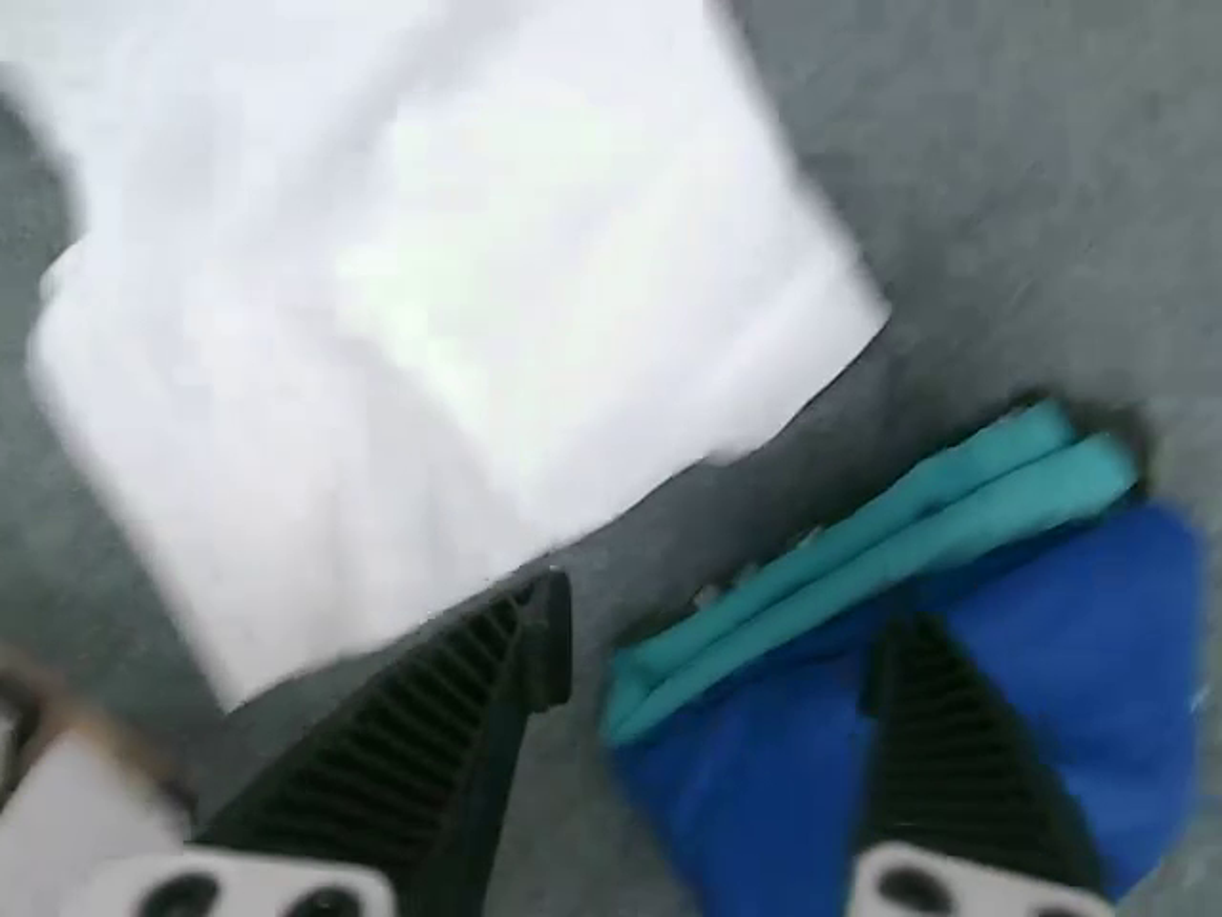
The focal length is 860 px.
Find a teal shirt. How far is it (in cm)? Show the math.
Location: (879, 545)
Opposite edges: (605, 684), (1113, 435)
Span in the image = √((1113 − 605)² + (684 − 435)²) = 566 px
Physical span ≈ 16.6 cm
Depth = focal length × physical span ÷ span in the image = 860 × 16.6 ÷ 566 = 25.2 cm
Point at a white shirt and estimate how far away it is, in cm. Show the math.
Location: (421, 325)
Opposite edges: (43, 401), (735, 36)
Span in the image = √((735 − 43)² + (401 − 36)²) = 782 px
Physical span ≈ 20.6 cm
Depth = focal length × physical span ÷ span in the image = 860 × 20.6 ÷ 782 = 22.7 cm
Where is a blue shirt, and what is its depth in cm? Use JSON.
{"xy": [1112, 688], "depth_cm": 25.9}
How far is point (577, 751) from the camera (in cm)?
27.7
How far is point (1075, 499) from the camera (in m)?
0.244
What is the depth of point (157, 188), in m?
0.213
